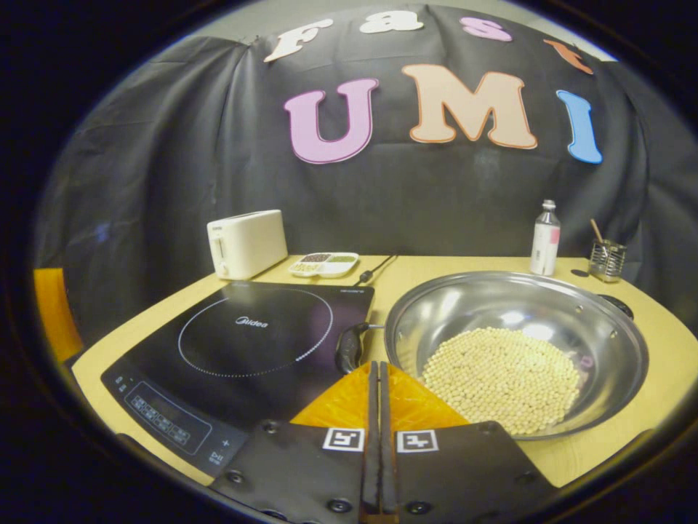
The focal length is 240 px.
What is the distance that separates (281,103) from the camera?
0.56 metres

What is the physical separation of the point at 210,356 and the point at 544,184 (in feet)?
2.68

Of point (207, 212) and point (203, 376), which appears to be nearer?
point (203, 376)

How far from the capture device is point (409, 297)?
0.814 ft

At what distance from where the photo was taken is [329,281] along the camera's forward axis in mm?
513

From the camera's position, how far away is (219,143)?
0.62 metres

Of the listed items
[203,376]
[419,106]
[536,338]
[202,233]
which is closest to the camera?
[203,376]

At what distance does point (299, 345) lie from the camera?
8.78 inches

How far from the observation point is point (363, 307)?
0.29 metres

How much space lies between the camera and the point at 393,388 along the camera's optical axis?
101mm

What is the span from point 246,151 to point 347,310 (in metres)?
0.69

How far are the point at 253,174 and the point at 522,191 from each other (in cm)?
81.1

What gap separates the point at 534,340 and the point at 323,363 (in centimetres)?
25.6

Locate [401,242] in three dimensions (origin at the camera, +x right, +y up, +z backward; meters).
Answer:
(0.148, 0.063, -0.645)

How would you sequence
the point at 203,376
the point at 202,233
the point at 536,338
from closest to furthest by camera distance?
the point at 203,376 < the point at 536,338 < the point at 202,233

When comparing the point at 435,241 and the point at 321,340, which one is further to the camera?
the point at 435,241

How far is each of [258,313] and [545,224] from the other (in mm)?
579

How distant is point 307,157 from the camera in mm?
611

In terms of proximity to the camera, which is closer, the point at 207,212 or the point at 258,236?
the point at 258,236

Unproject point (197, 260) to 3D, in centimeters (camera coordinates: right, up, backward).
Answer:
(-51.5, 0.8, -66.4)

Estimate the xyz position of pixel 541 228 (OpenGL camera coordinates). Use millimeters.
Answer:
(416, 88, -378)

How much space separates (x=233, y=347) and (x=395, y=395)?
0.646ft

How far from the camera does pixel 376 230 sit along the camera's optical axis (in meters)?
0.65
